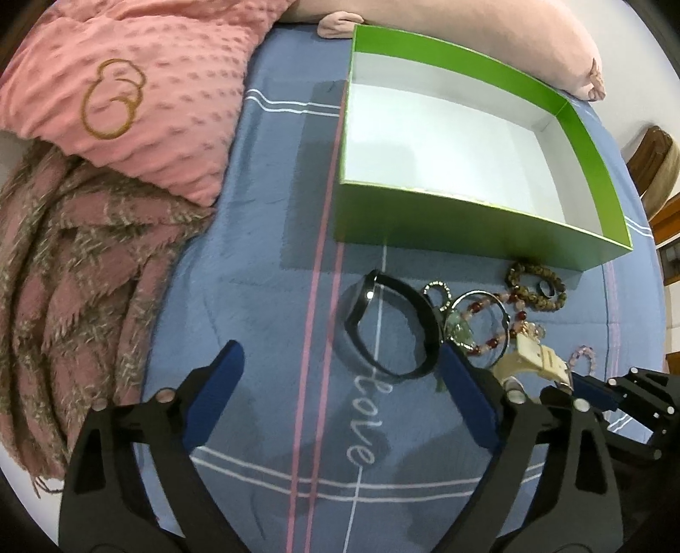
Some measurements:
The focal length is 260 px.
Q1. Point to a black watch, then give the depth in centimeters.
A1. <391, 323>, 17 centimetres

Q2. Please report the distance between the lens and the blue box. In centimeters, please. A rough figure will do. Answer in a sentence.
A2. This photo doesn't show any blue box.

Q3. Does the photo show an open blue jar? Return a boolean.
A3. False

